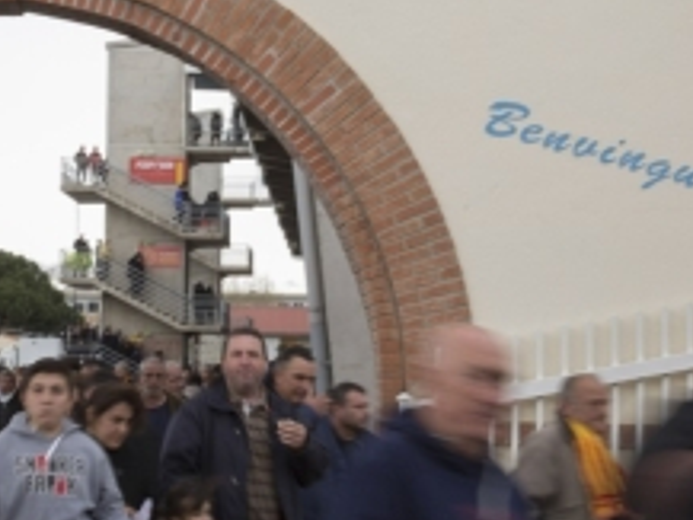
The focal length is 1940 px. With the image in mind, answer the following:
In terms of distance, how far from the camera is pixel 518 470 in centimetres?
847

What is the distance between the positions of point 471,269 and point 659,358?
1161mm

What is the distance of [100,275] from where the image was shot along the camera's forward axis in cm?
5776

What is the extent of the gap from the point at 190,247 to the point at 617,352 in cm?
4881

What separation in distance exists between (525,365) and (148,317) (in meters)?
46.7

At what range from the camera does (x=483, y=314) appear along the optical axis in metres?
11.4

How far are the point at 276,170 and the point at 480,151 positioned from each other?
1207 centimetres

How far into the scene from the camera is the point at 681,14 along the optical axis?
11.5 meters

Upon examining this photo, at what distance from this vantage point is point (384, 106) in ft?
37.4

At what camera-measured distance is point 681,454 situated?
3846 mm

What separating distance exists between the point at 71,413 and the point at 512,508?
15.3ft

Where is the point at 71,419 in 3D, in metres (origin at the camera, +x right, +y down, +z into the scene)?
(-1.30, 0.76, 9.20)

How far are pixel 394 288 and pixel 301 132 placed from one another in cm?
107

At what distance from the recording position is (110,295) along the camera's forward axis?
57.5 meters

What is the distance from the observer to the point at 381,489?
4.77m

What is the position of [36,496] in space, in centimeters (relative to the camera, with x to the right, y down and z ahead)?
(-129, 99, 810)

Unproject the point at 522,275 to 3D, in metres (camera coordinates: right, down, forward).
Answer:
(1.00, 0.09, 11.39)

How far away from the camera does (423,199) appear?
11.3 metres
